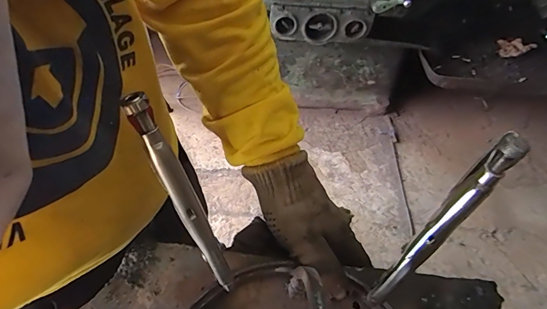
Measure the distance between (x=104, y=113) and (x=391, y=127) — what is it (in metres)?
1.499

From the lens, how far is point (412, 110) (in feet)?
5.395

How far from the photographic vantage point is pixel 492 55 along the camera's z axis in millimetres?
1712

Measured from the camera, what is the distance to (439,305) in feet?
1.120

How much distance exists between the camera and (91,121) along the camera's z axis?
0.240 metres

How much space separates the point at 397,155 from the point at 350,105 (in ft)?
0.974

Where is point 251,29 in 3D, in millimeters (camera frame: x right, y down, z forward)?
(-19, -103, 311)

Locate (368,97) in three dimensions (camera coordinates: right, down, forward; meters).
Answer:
(0.415, -0.248, 1.655)

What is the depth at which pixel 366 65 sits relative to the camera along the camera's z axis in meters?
1.563

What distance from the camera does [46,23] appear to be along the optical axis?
194 mm

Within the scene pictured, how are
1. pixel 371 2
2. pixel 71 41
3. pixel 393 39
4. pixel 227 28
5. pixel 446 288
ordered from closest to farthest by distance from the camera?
1. pixel 71 41
2. pixel 227 28
3. pixel 446 288
4. pixel 371 2
5. pixel 393 39

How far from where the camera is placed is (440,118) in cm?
163.2

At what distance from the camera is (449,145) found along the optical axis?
162.7 centimetres

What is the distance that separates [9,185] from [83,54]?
0.321ft

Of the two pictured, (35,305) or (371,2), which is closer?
(35,305)

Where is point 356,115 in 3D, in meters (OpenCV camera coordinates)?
(0.358, -0.168, 1.633)

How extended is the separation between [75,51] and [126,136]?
2.81 inches

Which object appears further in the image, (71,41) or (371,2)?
(371,2)

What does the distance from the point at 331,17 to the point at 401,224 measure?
0.762 meters

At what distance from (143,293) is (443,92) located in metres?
1.535

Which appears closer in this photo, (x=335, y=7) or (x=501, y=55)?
(x=335, y=7)

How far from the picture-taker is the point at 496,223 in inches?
54.96

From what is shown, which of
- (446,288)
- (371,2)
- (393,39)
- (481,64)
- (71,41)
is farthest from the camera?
(481,64)
